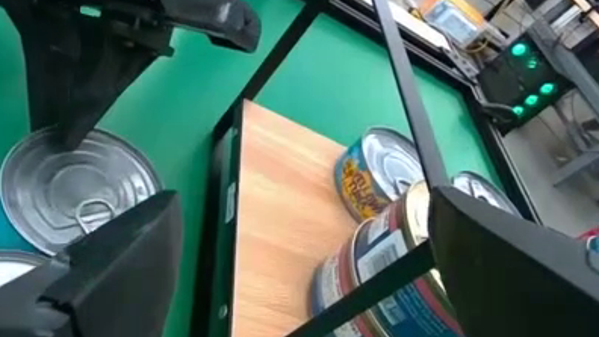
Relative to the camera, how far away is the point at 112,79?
0.239 m

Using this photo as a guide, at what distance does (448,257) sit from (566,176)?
3240 millimetres

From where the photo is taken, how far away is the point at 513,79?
334.2 centimetres

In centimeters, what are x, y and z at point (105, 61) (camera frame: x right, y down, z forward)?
(-9.6, -5.3, 23.3)

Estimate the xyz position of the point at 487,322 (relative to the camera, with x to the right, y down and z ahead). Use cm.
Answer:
(3.2, 2.6, 8.8)

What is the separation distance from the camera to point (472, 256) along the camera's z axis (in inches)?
3.65

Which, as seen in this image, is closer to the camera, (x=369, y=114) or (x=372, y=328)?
(x=372, y=328)

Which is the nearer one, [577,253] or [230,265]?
[577,253]

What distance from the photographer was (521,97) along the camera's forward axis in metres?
3.281

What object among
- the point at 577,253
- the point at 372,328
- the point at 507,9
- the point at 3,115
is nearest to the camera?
the point at 577,253

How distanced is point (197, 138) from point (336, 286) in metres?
0.165

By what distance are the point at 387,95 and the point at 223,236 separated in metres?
0.369

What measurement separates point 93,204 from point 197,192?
0.354 ft

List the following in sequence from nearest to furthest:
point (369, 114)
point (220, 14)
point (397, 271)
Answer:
point (397, 271), point (220, 14), point (369, 114)

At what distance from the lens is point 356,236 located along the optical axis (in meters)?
0.274

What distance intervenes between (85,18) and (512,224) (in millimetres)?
218

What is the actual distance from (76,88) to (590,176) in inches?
144.61

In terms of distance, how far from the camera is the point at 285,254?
0.934 feet

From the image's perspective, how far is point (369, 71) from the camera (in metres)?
0.625

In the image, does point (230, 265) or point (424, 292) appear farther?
point (230, 265)

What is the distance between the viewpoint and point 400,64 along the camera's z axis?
20.3 centimetres

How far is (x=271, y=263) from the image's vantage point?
275 millimetres

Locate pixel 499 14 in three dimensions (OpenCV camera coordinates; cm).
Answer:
(157.0, -122.0, 389.6)
